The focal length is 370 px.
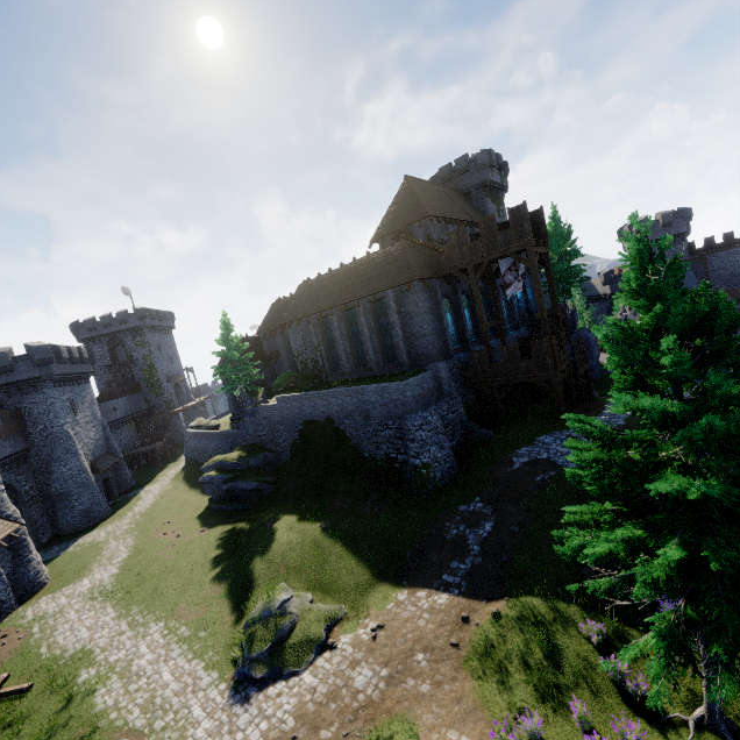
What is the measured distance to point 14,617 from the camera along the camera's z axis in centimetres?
2180

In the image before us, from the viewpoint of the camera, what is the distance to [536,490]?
1702cm

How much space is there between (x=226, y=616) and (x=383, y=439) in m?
12.0

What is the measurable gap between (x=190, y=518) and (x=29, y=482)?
15.9 meters

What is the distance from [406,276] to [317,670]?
2121cm

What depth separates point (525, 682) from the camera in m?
10.6

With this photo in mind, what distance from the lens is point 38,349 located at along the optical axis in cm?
3306

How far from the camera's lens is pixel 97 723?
1320cm

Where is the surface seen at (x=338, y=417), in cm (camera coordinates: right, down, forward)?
(-226, 332, 2634)

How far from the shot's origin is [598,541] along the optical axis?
815 centimetres

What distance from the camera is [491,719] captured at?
10001mm

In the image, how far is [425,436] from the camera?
21.1 metres

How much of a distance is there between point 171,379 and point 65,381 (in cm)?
2706

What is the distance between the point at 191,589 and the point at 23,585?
42.3ft

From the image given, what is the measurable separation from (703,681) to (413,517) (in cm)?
1208

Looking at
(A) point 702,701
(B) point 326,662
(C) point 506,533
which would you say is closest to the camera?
(A) point 702,701

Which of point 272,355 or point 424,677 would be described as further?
point 272,355

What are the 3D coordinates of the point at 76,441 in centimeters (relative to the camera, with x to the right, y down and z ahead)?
(-2806, 682, 3559)

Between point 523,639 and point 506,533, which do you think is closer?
point 523,639

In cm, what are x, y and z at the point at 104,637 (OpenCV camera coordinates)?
(-1284, 1289, 1803)

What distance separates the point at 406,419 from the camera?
21979mm

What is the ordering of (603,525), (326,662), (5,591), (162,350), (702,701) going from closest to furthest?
1. (603,525)
2. (702,701)
3. (326,662)
4. (5,591)
5. (162,350)

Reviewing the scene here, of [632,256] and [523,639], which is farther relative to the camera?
[523,639]
